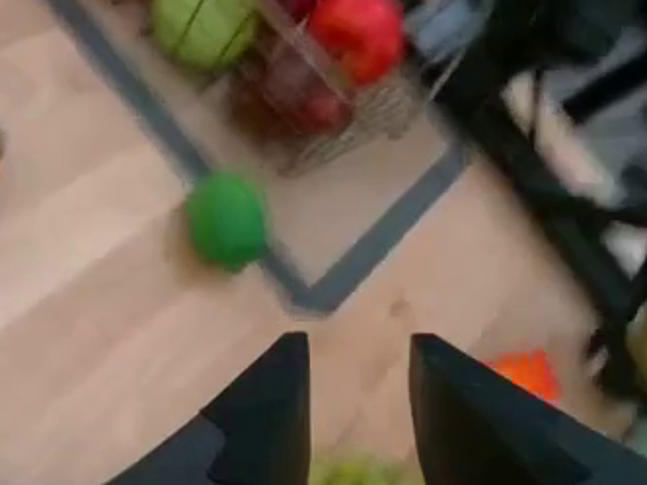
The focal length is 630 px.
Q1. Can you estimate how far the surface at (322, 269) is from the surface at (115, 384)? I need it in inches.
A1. 6.9 in

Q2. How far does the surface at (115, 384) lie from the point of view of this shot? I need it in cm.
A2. 34.6 cm

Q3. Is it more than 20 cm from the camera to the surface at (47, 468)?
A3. yes

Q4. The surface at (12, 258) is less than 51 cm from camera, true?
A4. yes

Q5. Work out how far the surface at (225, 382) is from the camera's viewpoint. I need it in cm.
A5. 38.5 cm

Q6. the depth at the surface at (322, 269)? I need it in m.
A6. 0.464 m

